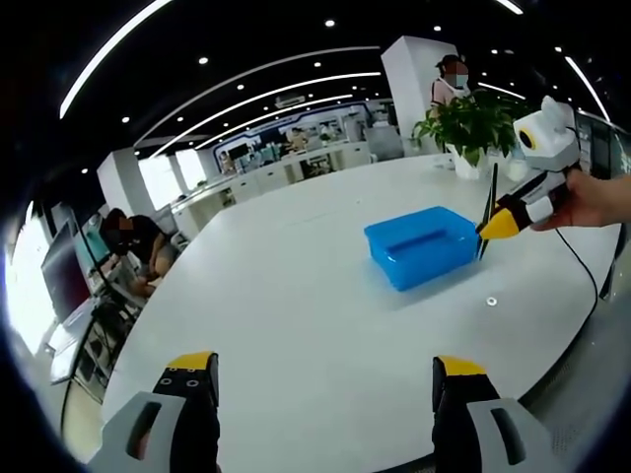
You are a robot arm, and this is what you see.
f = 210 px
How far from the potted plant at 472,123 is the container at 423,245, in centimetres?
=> about 47 centimeters
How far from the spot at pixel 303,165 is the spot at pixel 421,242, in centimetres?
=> about 454 centimeters
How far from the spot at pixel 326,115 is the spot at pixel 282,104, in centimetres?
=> about 121 centimeters
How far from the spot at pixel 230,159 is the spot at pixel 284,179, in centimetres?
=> about 298 centimeters
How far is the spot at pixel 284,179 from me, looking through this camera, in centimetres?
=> about 244 centimeters
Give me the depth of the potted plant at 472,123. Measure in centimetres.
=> about 42 centimeters
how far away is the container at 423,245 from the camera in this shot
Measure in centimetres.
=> about 35 centimeters
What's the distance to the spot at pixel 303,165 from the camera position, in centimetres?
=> about 435 centimeters
